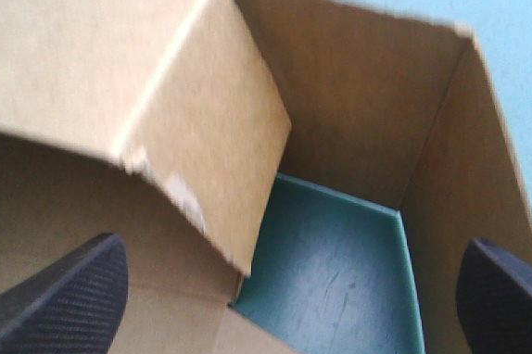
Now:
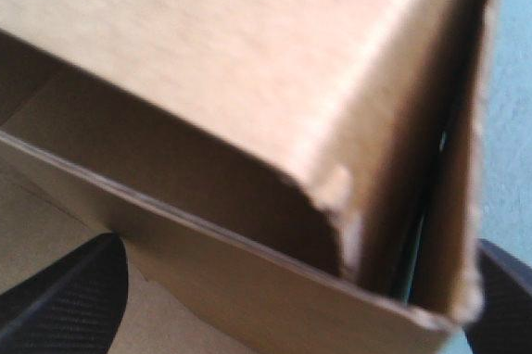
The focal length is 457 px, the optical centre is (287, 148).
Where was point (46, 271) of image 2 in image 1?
on the gripper
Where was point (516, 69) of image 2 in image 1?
hidden
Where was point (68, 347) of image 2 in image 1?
on the gripper
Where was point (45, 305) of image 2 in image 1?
on the gripper
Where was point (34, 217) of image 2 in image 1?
out of view
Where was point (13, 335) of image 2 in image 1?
on the gripper
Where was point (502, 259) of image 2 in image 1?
on the gripper
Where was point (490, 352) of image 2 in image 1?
on the gripper
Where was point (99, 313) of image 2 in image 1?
on the gripper
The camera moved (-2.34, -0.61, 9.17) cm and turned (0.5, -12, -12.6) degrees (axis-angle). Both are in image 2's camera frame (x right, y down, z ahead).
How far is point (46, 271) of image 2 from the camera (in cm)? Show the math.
Same point in image 1: it moves with the camera, so can't triangulate
Depth by eye ≈ 9.7 cm
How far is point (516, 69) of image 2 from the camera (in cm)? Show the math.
Same point in image 1: hidden, so can't triangulate
Depth by eye ≈ 29.7 cm
